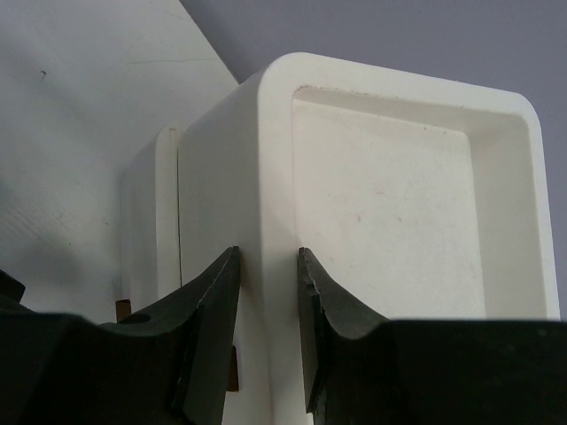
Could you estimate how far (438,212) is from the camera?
233 mm

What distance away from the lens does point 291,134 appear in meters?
0.147

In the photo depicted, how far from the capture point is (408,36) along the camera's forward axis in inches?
10.56

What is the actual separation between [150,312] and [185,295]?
1.3cm

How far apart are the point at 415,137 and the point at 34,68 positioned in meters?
0.316

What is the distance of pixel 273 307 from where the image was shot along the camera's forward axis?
137mm

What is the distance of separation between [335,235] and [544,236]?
149mm

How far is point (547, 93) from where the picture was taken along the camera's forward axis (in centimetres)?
23.8

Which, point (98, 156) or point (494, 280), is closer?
point (494, 280)

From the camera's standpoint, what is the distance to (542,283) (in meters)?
0.229

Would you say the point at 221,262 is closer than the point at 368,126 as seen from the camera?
Yes

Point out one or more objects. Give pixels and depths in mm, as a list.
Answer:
- shallow top tray [390, 195]: 214 mm

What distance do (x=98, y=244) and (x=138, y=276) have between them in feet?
0.314

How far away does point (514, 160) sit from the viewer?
23.5 cm

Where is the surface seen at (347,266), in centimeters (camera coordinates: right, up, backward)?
(3.7, -2.8, -19.9)

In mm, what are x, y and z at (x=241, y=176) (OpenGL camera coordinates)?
(-19, 18, -153)

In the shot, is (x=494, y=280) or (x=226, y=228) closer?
(x=226, y=228)

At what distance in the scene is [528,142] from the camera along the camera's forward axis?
230 millimetres
